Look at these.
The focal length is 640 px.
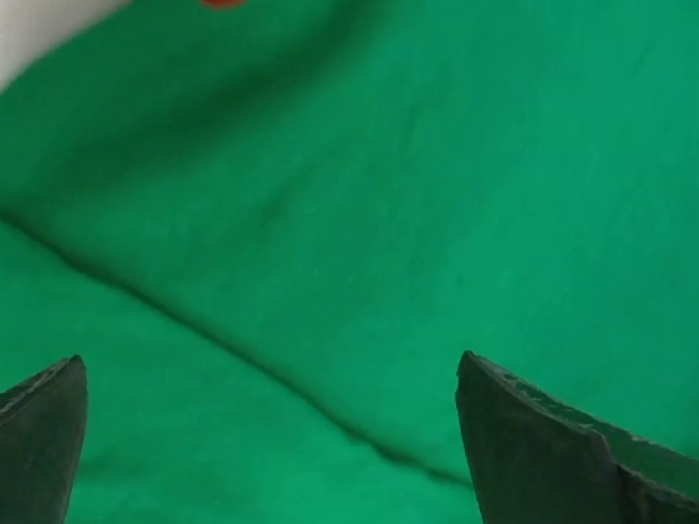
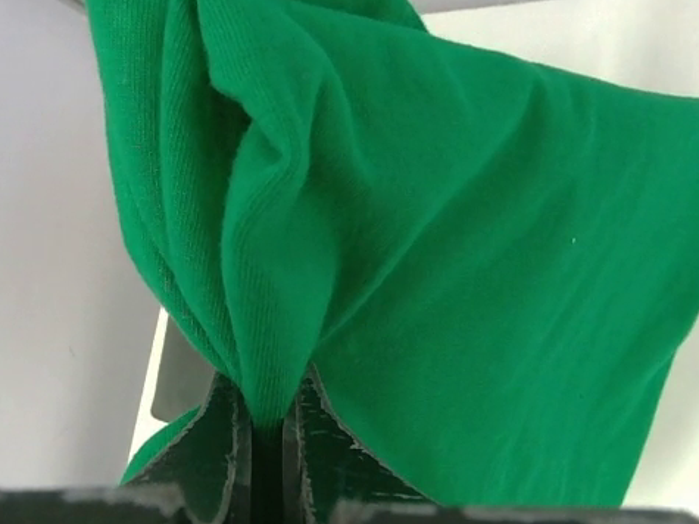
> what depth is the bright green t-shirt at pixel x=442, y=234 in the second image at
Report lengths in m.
0.175 m.
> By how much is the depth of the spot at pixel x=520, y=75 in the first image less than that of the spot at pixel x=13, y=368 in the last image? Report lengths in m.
0.236 m.
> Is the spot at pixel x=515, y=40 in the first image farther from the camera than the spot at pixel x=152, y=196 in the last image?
Yes.
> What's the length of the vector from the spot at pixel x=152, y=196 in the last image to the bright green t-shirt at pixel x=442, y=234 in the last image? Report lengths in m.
0.088 m.
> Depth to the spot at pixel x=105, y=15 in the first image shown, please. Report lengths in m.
0.169 m.
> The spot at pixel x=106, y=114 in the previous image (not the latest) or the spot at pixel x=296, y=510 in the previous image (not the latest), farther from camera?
The spot at pixel x=296, y=510 in the previous image (not the latest).
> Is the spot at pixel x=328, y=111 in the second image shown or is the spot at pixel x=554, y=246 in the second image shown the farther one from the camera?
The spot at pixel x=554, y=246 in the second image shown.
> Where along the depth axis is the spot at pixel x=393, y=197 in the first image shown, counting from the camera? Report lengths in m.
0.232 m.
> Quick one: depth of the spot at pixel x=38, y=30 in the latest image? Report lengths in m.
0.480 m.
